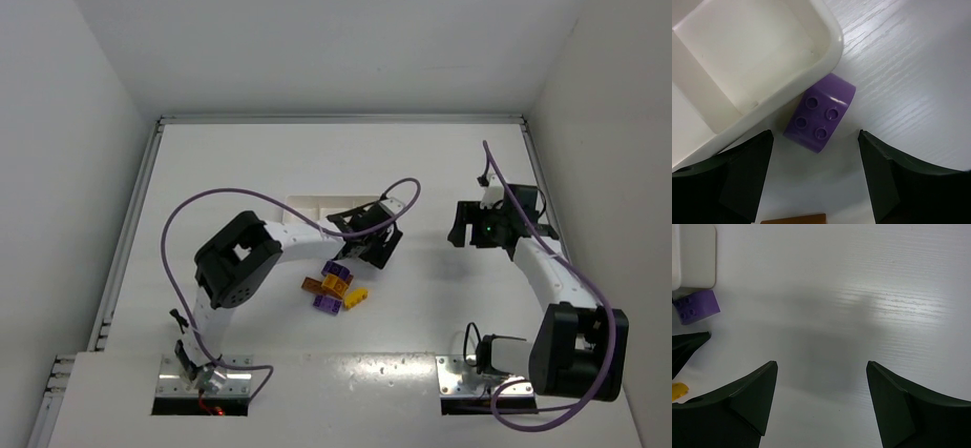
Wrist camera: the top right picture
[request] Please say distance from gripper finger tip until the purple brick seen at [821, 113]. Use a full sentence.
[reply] The gap from the gripper tips to the purple brick seen at [821, 113] is around 2.8cm.
